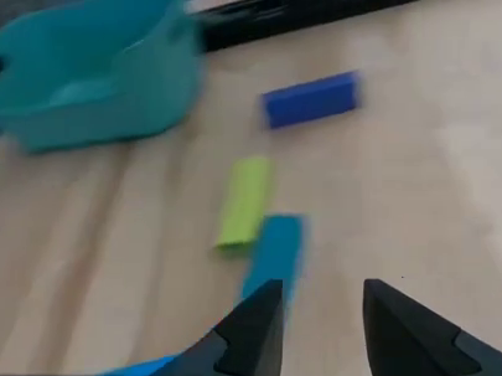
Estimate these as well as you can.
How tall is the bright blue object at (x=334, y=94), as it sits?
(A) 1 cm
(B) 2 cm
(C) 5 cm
B
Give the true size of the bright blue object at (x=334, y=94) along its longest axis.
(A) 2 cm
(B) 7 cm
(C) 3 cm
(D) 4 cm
B
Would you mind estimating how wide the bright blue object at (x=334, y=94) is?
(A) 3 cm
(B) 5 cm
A
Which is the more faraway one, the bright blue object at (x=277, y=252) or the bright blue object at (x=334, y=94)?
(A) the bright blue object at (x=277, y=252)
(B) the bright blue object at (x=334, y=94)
B
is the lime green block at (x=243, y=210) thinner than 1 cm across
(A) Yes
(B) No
B
